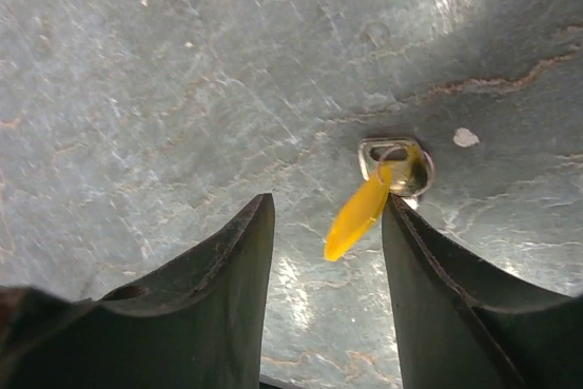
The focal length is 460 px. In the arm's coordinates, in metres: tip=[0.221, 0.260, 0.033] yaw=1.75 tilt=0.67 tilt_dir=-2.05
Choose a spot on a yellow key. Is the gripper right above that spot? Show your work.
Yellow key: pixel (362, 210)
Going straight down, the gripper lands at: (359, 176)
Gap right in the image ≈ 0.007 m
Gap up in the image ≈ -0.005 m
Image right, in the arm's axes = (cos(yaw), sin(yaw)) = (cos(1.75), sin(1.75)) = (-0.178, 0.984)
Image up, in the arm's axes = (-sin(yaw), cos(yaw)) = (-0.984, -0.178)
Move = gap right × image right + gap up × image up = 0.007 × (-0.178, 0.984) + (-0.005) × (-0.984, -0.178) = (0.004, 0.008) m
Target = tip + move = (0.221, 0.260) + (0.004, 0.008) = (0.225, 0.268) m
Distance to move = √(0.004² + 0.008²) = 0.009 m
Lined up (within 0.02 m)? 0.009 < 0.02, so yes
